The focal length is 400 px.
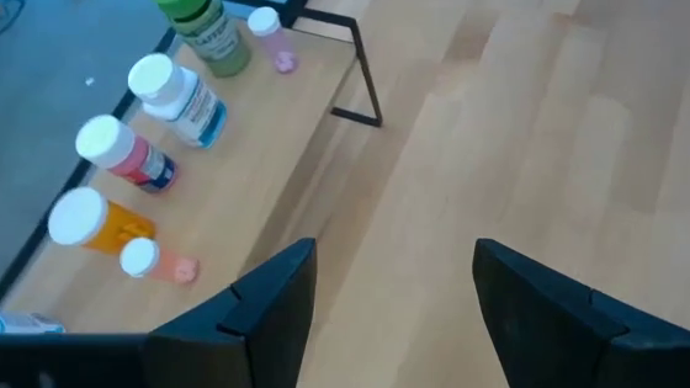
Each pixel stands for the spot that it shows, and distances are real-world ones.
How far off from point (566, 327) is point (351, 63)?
35.4 centimetres

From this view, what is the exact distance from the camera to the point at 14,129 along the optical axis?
5.645 ft

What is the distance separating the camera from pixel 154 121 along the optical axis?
41.1 cm

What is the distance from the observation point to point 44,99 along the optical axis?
5.721ft

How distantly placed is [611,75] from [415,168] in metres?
0.269

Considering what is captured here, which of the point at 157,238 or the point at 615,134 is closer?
the point at 157,238

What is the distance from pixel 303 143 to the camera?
363 millimetres

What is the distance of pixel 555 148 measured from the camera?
18.13 inches

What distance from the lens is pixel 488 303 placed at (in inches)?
3.76

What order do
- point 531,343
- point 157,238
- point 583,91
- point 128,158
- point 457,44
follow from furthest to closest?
1. point 457,44
2. point 583,91
3. point 157,238
4. point 128,158
5. point 531,343

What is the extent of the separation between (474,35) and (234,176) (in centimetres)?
39.1

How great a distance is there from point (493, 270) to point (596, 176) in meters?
0.427

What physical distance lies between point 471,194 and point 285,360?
41.3 centimetres

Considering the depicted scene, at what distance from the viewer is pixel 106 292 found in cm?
34.6

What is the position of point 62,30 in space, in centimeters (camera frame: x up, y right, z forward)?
(76.1, -131.3, 187.7)

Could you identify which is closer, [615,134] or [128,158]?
[128,158]

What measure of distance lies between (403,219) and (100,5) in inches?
81.59

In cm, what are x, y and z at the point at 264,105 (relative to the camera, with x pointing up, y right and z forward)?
(8.6, -7.8, 38.8)

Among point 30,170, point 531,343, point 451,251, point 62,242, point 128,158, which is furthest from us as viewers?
point 30,170

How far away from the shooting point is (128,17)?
5.946ft

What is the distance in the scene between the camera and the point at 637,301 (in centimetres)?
38.4

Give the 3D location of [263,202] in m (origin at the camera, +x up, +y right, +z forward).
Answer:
(-0.008, -0.071, 0.350)

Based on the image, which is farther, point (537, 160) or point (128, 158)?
point (537, 160)
